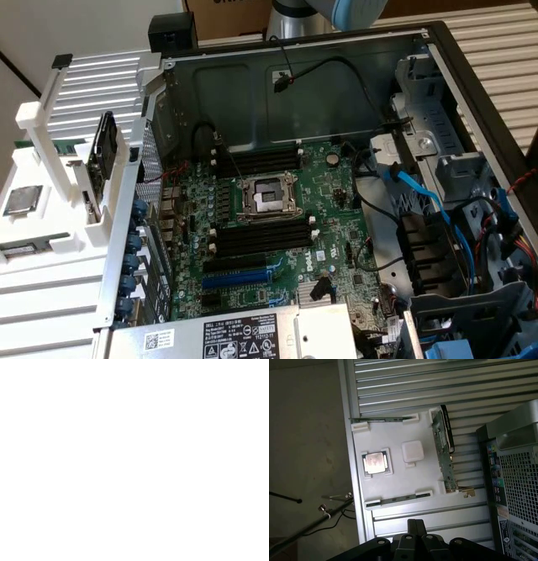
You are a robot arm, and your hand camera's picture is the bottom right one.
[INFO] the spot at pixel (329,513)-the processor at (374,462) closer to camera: The processor at (374,462).
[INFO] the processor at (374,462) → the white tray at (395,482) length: 6 centimetres.
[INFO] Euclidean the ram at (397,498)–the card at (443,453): 14 centimetres.
